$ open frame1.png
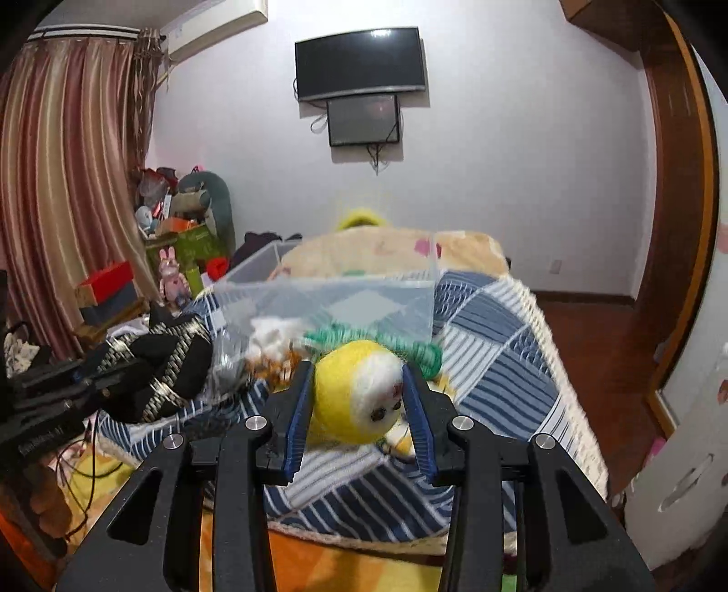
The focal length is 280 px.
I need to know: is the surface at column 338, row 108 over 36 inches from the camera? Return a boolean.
true
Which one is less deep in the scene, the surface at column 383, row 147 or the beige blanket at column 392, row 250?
beige blanket at column 392, row 250
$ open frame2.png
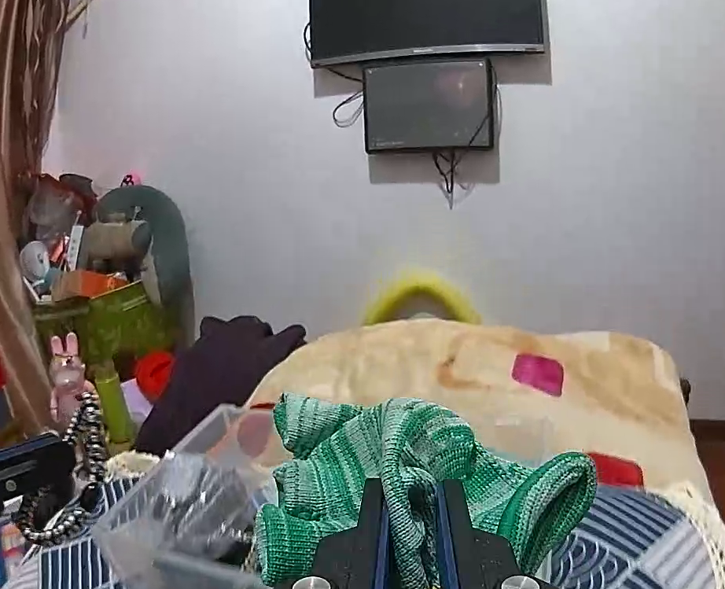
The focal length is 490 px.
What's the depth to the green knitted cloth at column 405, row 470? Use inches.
4.7
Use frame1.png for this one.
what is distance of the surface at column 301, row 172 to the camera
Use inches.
60.7
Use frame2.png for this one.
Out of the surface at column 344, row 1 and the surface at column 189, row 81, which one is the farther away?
surface at column 189, row 81
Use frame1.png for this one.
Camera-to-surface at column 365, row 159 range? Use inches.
56.9
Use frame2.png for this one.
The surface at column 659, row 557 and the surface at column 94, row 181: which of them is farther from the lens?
surface at column 94, row 181
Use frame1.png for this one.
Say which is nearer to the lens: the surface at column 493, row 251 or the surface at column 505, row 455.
surface at column 505, row 455
